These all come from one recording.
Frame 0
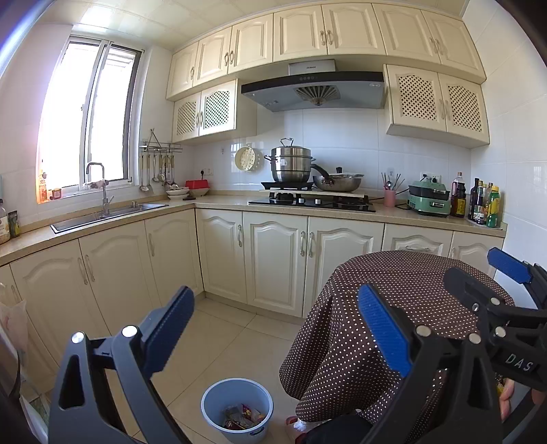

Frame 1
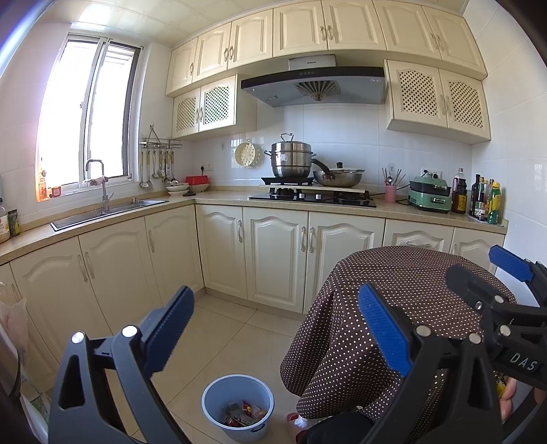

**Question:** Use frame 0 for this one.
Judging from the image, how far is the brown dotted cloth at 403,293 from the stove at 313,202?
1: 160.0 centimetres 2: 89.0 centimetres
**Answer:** 2: 89.0 centimetres

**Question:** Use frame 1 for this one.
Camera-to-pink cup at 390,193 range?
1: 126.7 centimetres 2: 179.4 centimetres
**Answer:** 1: 126.7 centimetres

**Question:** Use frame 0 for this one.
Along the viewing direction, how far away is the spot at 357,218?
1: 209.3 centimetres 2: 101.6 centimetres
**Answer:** 2: 101.6 centimetres

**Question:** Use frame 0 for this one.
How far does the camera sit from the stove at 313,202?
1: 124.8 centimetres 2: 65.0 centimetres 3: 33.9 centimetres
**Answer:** 1: 124.8 centimetres

